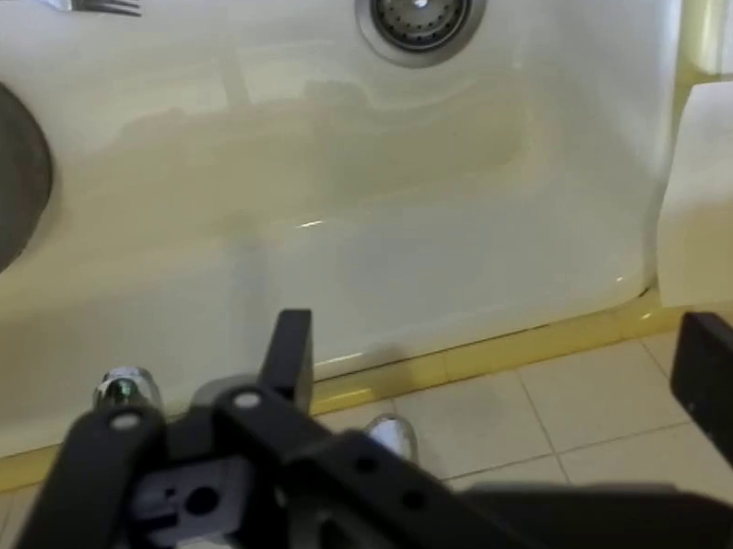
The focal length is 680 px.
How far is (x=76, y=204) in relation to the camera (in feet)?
2.05

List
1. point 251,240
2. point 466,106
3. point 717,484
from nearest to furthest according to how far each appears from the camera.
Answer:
point 717,484
point 466,106
point 251,240

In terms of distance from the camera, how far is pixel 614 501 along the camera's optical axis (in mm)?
95

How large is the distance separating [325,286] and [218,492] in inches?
20.59

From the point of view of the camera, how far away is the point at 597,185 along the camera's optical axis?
0.59 m

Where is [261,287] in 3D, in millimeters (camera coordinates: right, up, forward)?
(-102, -13, 656)

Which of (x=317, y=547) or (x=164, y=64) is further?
(x=164, y=64)

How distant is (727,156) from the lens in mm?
487

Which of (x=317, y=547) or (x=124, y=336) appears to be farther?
(x=124, y=336)

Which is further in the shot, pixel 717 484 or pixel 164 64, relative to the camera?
pixel 164 64

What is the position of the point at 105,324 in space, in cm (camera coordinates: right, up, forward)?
(-25.1, -4.8, 65.1)

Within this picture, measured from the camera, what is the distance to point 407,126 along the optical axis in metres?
0.63

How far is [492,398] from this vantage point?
1.853 feet

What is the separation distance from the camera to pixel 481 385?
0.58m

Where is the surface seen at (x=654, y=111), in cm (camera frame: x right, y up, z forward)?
(20.9, 11.8, 49.0)

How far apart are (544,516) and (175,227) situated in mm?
605

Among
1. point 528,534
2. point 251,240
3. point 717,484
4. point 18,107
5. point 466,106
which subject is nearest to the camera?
point 528,534

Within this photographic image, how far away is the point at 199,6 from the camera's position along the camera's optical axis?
543 millimetres

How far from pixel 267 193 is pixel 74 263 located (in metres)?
0.20

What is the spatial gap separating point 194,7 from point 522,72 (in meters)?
0.29

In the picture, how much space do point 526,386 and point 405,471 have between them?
0.50 meters

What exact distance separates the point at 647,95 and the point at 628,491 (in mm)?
460

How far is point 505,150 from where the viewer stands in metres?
0.65
